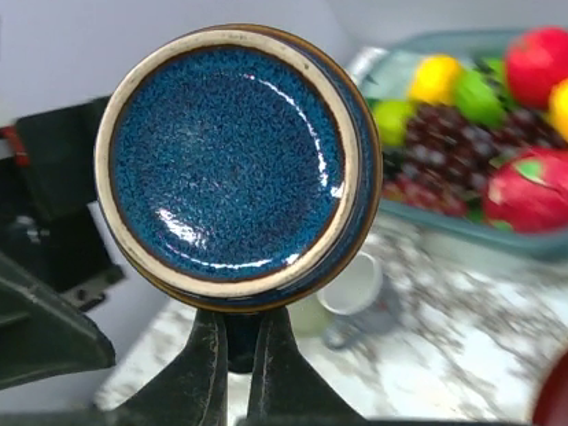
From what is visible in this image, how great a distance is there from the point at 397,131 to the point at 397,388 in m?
0.30

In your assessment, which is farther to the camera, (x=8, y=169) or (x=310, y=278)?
(x=8, y=169)

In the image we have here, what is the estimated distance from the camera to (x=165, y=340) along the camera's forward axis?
0.78 meters

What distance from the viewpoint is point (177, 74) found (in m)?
0.12

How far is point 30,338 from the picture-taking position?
0.626 feet

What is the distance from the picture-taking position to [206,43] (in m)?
0.11

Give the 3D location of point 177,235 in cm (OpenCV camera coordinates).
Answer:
(-2.3, 0.5, 11.4)

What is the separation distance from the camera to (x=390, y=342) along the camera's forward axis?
1.877ft

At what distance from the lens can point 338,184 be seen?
11.0 cm

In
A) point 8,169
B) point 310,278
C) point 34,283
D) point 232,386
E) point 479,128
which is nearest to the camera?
point 232,386

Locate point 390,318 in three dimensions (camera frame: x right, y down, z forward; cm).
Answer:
(11.0, 10.9, 55.5)

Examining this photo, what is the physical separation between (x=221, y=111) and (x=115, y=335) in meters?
0.77

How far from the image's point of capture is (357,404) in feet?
1.81

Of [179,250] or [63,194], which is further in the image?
[63,194]

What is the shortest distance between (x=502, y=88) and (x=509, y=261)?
188 mm

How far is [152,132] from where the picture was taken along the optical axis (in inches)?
4.57

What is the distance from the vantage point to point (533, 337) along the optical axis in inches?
19.43

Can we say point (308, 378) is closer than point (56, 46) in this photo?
Yes

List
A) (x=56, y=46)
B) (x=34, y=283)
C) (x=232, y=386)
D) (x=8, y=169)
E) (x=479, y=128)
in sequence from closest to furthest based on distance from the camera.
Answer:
(x=232, y=386)
(x=34, y=283)
(x=8, y=169)
(x=479, y=128)
(x=56, y=46)

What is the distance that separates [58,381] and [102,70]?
46.1cm

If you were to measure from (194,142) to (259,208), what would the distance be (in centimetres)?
2.0

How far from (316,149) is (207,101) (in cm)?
2.5

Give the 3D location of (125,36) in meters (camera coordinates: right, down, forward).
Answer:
(-0.206, -0.228, 0.708)
